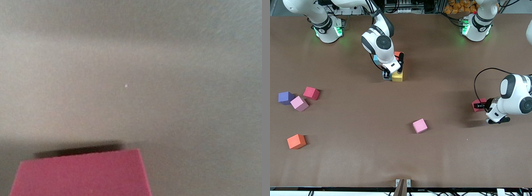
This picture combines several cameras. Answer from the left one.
[request] Find the distance between the point at x=163, y=49 and the point at x=30, y=143.
[A] 8.3 centimeters
[B] 22.8 centimeters
[C] 13.8 centimeters
[reply] [A]
[request] Estimate the true distance between the point at x=227, y=87 and the point at x=2, y=10.
[A] 6.4 centimeters
[B] 11.4 centimeters
[C] 3.6 centimeters
[reply] [B]
[request] I'd like to know the distance between the point at x=43, y=102 and the point at x=169, y=107.
[A] 12.4 centimeters
[B] 6.4 centimeters
[C] 3.3 centimeters
[D] 23.7 centimeters
[reply] [B]
[request] I'd like the distance from the camera to the point at x=43, y=102.
[A] 15.7 centimeters
[B] 7.9 centimeters
[reply] [A]
